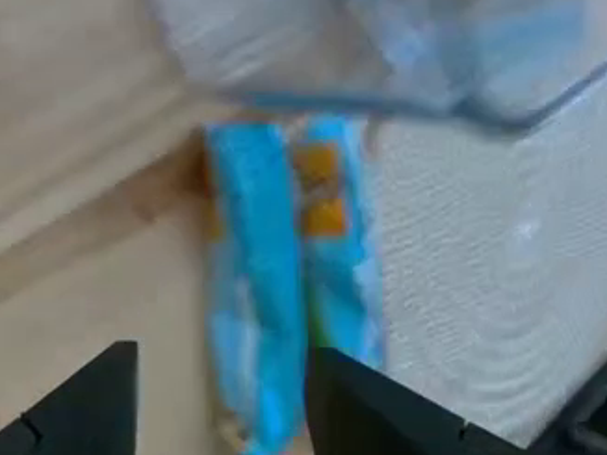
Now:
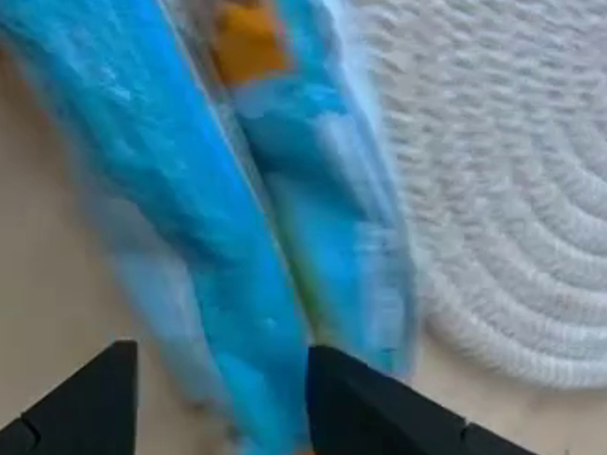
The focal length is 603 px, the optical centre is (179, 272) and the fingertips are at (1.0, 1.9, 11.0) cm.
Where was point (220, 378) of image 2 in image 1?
[253, 398]
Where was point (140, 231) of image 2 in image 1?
[242, 304]
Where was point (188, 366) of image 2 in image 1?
[233, 389]
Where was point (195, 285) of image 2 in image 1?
[261, 340]
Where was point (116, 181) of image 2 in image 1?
[245, 274]
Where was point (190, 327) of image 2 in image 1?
[247, 365]
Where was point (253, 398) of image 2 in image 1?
[270, 412]
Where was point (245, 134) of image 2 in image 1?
[306, 261]
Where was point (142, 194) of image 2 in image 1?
[255, 283]
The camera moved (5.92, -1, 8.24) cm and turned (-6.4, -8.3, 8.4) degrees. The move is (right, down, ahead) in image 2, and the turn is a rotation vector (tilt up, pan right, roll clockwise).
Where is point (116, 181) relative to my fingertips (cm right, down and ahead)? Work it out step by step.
Same point in image 1: (245, 274)
Lens distortion: small
Corrected for the turn = (245, 274) rotated by (6.4, 8.3, -8.4) degrees = (331, 189)
Disparity in x = 331 − 116 = 215 px
Pixels from centre = 331 − 179 = 152 px
Depth = (focal length × move right − pixels from centre × move ahead) / disparity = (603 × 5.92 − 152 × 8.24) / 215 = (3569.76 − 1252.48) / 215 = 2317.28 / 215 = 10.8 cm
Right of the camera = (x − centre x) × depth / focal length = (116 − 179) × 10.8 / 603 = -1.1 cm
Down from the camera = (y − centre y) × depth / focal length = (181 − 272) × 10.8 / 603 = -1.6 cm
From the fingertips = (right, down, depth) − fingertips = (-1.1, -1.6, 10.8) − (1.0, 1.9, 11.0) = (-2.1, -3.5, -0.2) cm
Between the fingers? no
